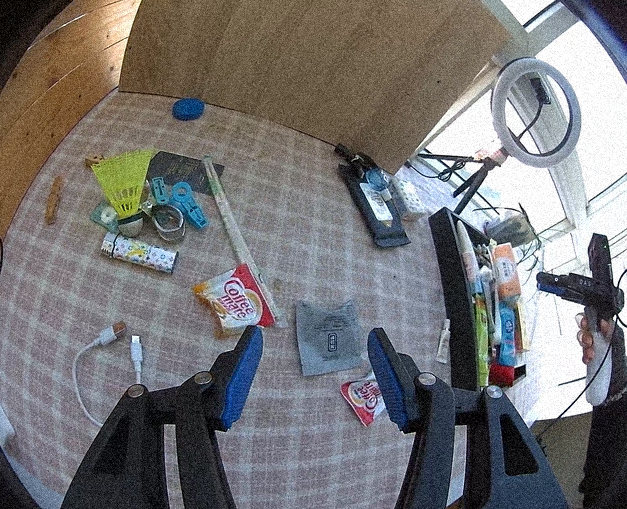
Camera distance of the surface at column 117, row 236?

17.0 cm

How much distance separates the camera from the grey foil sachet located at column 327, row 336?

23.6 cm

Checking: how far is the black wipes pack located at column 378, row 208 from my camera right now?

34.7 cm

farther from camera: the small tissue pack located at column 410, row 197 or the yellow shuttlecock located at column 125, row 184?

the small tissue pack

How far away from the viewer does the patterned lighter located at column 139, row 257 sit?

17.5 cm

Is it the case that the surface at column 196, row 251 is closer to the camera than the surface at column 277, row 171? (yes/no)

yes

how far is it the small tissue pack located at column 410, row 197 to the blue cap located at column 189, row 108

38.1 cm

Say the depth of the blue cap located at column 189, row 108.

26.0 cm

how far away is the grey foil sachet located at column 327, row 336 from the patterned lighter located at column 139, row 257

19.7 cm

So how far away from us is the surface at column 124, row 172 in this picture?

15.7 cm

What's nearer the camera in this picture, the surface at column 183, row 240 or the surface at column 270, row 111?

the surface at column 183, row 240

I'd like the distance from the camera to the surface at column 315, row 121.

35.3 cm

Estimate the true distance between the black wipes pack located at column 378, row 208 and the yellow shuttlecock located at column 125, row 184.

32.6 cm

